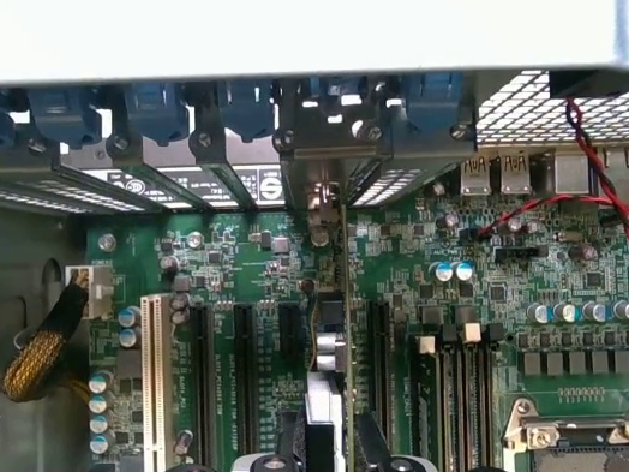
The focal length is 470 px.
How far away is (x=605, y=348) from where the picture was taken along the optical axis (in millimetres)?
224

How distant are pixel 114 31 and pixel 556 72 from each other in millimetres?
82

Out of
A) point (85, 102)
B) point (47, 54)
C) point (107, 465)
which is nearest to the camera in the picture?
point (47, 54)

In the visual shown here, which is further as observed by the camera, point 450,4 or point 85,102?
point 85,102

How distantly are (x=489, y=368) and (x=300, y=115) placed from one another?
162 mm

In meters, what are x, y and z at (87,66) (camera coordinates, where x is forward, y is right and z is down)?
(0.071, -0.035, -0.026)

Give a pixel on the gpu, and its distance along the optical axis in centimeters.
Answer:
(325, 434), 14.7 centimeters

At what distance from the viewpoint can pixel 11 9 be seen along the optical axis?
7.0 cm

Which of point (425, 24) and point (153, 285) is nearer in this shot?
point (425, 24)

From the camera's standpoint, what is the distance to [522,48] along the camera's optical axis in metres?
0.07

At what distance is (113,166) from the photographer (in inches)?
4.70

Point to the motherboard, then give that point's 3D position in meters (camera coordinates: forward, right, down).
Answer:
[255, 267], at (0.221, -0.028, 0.015)

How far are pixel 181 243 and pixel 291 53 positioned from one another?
162 millimetres

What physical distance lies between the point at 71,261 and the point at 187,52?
0.18 metres

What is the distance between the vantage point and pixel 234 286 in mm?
220

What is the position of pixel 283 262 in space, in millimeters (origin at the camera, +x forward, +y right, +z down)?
(221, -14, 12)

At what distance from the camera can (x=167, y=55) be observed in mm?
71

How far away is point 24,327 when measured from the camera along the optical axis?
17.7cm

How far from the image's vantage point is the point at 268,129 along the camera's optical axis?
109 mm
